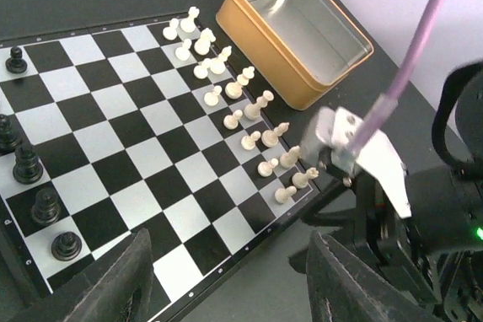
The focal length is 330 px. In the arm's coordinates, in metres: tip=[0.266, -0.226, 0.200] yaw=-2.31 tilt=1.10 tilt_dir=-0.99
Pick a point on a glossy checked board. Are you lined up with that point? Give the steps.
Glossy checked board: pixel (136, 154)
Where the gripper would land if it went straight down: (119, 312)
Error right in the picture ≈ -0.009 m (measured parallel to the ground, though from here the point appears right of the landing spot)
Error up in the picture ≈ 0.123 m
Picture right, in the arm's axes = (cos(yaw), sin(yaw)) = (cos(-2.31), sin(-2.31)) = (-0.674, -0.739)
Picture up, in the arm's axes = (-sin(yaw), cos(yaw)) = (0.739, -0.674)
Move = error right × picture right + error up × picture up = -0.009 × (-0.674, -0.739) + 0.123 × (0.739, -0.674) = (0.097, -0.076) m
Goal = tip + move = (0.266, -0.226) + (0.097, -0.076) = (0.363, -0.302) m
Distance to move = √(0.097² + (-0.076)²) = 0.123 m
Lined up (within 0.02 m)? 0.123 ≥ 0.02, so no
